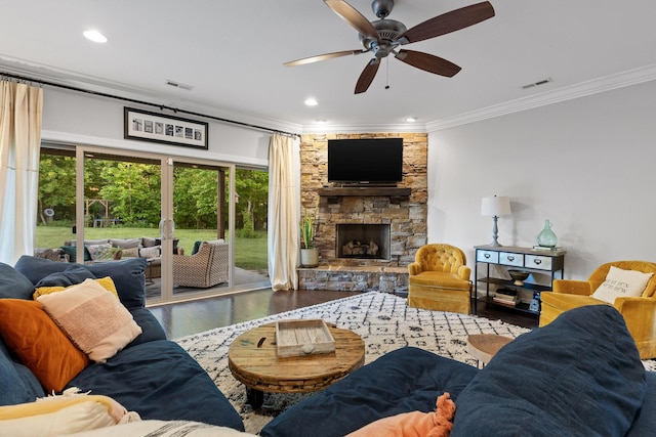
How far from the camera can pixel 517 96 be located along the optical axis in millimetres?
4234

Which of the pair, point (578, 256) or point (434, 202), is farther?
point (434, 202)

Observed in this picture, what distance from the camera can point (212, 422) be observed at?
122 cm

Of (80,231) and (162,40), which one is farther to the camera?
(80,231)

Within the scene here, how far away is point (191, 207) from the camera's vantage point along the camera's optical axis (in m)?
4.80

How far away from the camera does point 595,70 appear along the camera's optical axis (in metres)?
3.43

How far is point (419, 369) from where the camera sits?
5.47 ft

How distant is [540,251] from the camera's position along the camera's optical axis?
3811 millimetres

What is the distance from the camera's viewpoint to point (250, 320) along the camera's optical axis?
371 cm

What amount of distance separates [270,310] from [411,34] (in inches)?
133

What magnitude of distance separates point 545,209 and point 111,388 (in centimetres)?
479

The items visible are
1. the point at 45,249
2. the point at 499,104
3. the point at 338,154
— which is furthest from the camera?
the point at 338,154

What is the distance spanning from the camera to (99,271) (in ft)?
7.76

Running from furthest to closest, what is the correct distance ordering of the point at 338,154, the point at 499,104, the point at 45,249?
the point at 338,154, the point at 499,104, the point at 45,249

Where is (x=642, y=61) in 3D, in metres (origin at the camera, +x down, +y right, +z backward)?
(-1.59, 3.18, -3.26)

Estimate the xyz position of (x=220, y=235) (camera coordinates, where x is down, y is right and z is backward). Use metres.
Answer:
(0.28, -1.70, -5.09)

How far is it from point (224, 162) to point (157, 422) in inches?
184

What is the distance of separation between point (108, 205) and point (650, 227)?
6.29 meters

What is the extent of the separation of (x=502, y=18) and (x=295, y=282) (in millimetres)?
4349

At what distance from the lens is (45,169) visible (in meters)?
3.68

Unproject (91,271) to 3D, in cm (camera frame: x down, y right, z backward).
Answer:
(38, -171, -232)

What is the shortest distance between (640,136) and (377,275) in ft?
11.8
